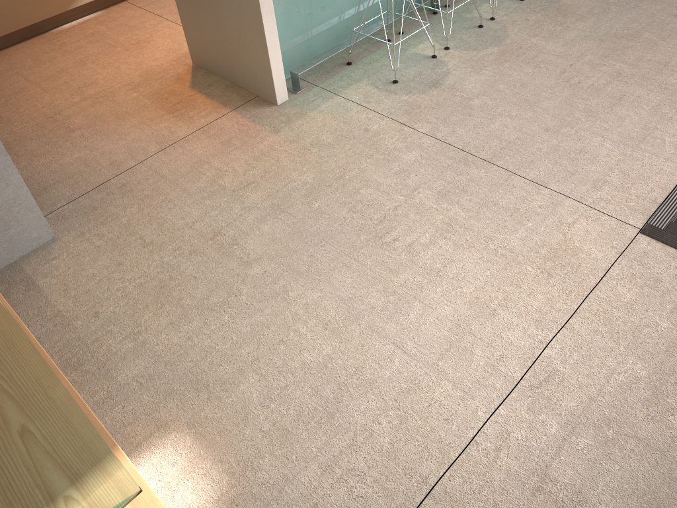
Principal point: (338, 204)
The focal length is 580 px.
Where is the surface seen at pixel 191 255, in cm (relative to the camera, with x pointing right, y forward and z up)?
(-59, 236, -20)

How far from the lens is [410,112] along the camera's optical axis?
9.84 ft

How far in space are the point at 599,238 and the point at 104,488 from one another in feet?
6.11

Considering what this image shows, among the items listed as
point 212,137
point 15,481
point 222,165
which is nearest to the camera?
point 15,481

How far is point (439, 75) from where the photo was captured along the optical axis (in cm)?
325

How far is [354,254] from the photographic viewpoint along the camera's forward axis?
2.29 metres

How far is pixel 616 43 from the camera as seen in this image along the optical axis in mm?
3347

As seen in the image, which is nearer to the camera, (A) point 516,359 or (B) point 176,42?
(A) point 516,359

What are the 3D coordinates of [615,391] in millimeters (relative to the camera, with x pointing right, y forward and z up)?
(842, 1779, -569)

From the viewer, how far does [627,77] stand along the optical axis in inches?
121

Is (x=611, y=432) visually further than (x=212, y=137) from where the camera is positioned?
No

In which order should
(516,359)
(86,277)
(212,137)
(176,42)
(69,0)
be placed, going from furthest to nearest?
(69,0) → (176,42) → (212,137) → (86,277) → (516,359)

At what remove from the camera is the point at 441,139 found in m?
2.80

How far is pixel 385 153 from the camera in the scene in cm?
276

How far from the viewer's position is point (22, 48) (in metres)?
3.96

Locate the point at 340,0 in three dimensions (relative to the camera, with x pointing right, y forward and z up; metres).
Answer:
(0.01, 3.40, 1.19)

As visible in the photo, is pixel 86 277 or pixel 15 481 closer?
pixel 15 481

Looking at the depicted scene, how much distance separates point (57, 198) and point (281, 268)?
1203mm

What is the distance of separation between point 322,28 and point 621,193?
1864mm

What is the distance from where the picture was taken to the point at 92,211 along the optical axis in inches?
103

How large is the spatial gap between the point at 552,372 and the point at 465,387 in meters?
0.28

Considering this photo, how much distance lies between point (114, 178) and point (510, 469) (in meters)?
2.12

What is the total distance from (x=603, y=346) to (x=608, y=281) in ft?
0.95
